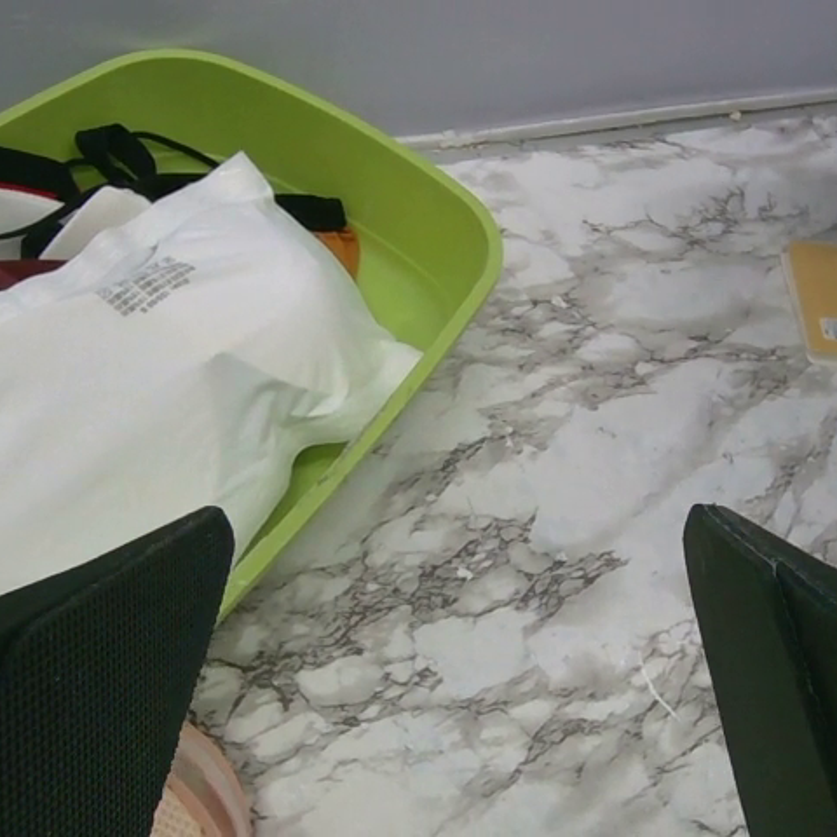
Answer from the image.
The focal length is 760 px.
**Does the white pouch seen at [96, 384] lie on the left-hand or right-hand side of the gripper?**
Left

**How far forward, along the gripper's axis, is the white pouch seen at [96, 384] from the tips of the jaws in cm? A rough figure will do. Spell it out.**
Fourteen centimetres

